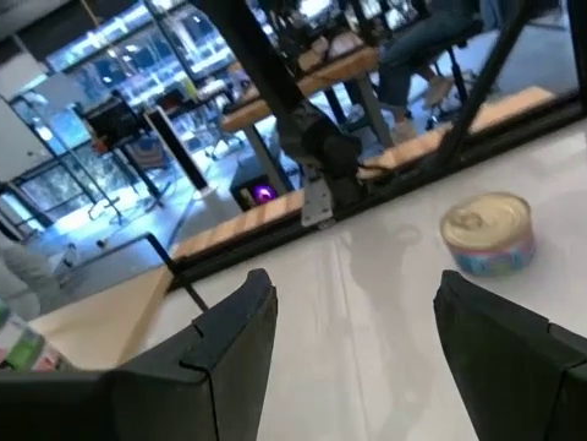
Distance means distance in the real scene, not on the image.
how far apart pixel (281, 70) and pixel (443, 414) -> My estimate is 1.4 feet.
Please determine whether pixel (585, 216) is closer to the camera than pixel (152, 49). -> yep
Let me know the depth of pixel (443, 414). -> About 0.9 feet from the camera.
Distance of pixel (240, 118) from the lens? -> Close to 6.2 feet.
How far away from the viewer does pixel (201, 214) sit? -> 11.1 feet or so.
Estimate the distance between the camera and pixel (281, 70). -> Depth: 1.7 feet.
